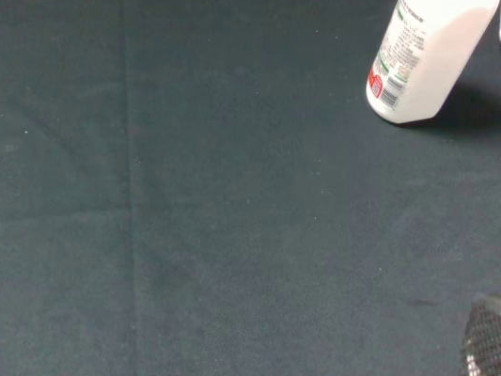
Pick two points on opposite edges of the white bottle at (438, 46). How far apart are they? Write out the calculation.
Physical span ≈ 5.4 cm
Opposite edges: (388, 27), (468, 58)
Span in the image = √((468 − 388)² + (58 − 27)²) = 86 px
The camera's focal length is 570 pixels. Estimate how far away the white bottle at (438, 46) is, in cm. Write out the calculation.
Distance from the camera = focal length × physical span ÷ span in the image = 570 × 5.4 ÷ 86 = 35.8 cm
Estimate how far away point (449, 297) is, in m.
0.36
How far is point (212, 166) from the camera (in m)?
0.41
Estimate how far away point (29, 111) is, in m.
0.43
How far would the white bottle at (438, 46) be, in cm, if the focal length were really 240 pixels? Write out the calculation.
Distance from the camera = focal length × physical span ÷ span in the image = 240 × 5.4 ÷ 86 = 15.1 cm
